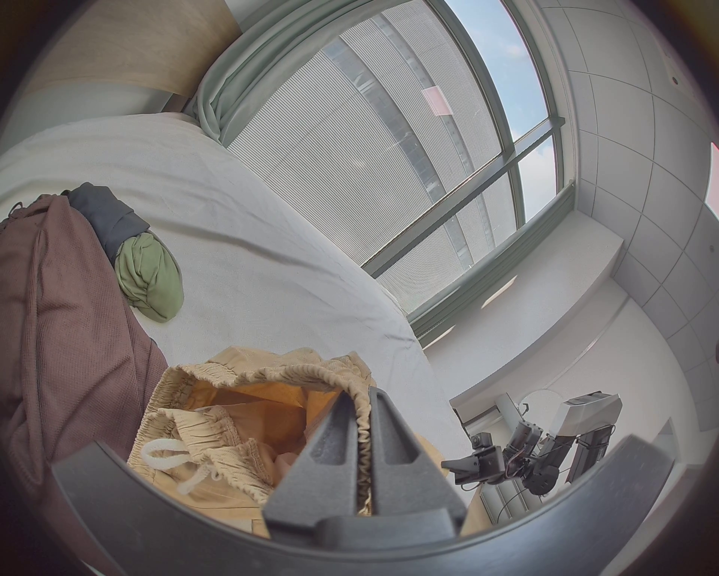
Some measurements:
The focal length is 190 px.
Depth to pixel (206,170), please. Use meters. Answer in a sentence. Pixel (206,170) sits about 0.48 m away.
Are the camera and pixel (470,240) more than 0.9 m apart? Yes
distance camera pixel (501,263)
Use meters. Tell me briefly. Approximately 1.74 m.
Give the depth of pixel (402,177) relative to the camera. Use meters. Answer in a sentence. The depth is 1.23 m.
